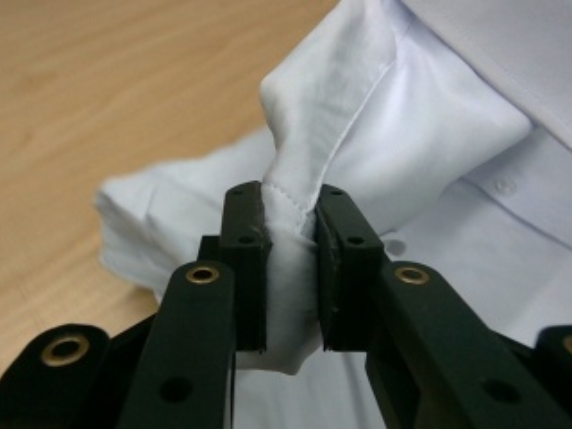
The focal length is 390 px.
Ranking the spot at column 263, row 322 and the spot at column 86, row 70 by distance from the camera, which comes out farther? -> Of the spot at column 263, row 322 and the spot at column 86, row 70, the camera is farther from the spot at column 86, row 70.
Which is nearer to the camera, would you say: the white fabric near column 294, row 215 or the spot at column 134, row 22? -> Between the white fabric near column 294, row 215 and the spot at column 134, row 22, the one closer to the camera is the white fabric near column 294, row 215.
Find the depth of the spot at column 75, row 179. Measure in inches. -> The camera is separated from the spot at column 75, row 179 by 9.3 inches.
